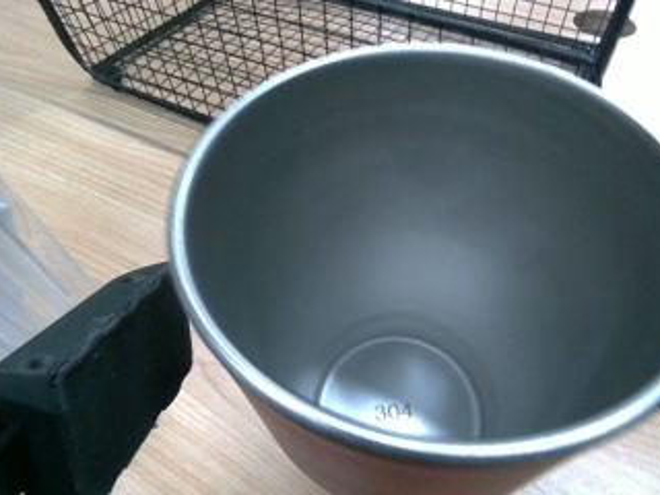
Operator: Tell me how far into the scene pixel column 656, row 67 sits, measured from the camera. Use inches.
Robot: 12.2 in.
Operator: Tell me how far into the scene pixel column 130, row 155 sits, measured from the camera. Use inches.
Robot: 11.3 in.
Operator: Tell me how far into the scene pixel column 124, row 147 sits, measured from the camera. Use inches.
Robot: 11.5 in.
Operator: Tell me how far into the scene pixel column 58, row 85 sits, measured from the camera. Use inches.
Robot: 13.5 in.
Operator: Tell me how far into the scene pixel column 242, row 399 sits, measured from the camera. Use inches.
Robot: 7.3 in.
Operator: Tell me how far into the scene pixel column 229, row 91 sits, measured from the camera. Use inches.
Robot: 12.5 in.
